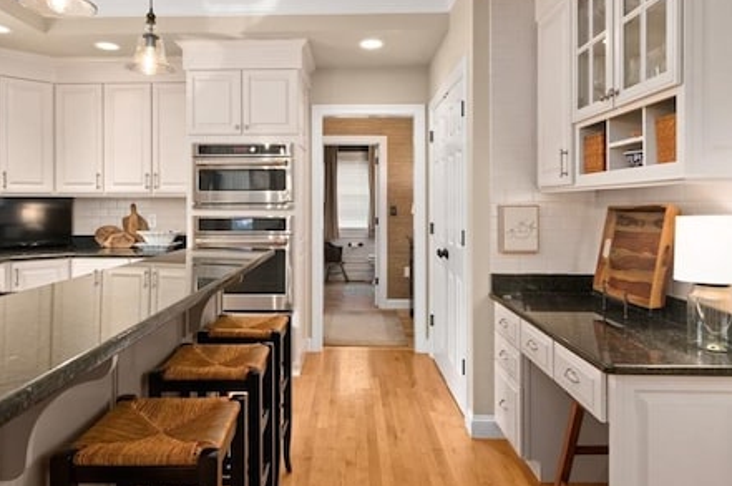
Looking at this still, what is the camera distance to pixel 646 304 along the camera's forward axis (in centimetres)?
242

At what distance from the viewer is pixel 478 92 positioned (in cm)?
314

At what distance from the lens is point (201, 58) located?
399 centimetres

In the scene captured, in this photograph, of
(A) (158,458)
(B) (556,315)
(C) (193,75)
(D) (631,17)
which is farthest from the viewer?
(C) (193,75)

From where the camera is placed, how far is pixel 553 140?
113 inches

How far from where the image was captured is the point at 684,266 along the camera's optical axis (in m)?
1.98

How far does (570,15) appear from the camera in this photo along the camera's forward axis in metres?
2.65

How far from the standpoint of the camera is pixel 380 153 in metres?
7.19

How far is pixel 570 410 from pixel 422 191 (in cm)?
258

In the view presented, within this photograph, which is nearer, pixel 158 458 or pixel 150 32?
pixel 158 458

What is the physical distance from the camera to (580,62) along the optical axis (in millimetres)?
2589

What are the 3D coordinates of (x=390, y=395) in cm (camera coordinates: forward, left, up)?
(397, -16, -104)

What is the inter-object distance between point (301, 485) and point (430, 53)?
128 inches

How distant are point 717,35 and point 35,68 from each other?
14.8 feet

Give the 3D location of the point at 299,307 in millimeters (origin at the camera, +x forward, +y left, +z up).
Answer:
(4428, 518, -496)

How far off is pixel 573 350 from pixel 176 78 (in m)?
3.71

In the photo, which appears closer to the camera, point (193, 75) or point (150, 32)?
point (150, 32)

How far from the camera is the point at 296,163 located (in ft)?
13.4

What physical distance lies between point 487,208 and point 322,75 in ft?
7.70

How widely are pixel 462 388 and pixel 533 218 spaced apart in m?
1.18

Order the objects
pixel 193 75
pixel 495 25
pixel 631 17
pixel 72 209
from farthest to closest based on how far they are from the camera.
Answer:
pixel 72 209, pixel 193 75, pixel 495 25, pixel 631 17

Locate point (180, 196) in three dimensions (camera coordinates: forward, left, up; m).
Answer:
(4.61, 1.53, 0.38)

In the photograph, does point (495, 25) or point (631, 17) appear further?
point (495, 25)
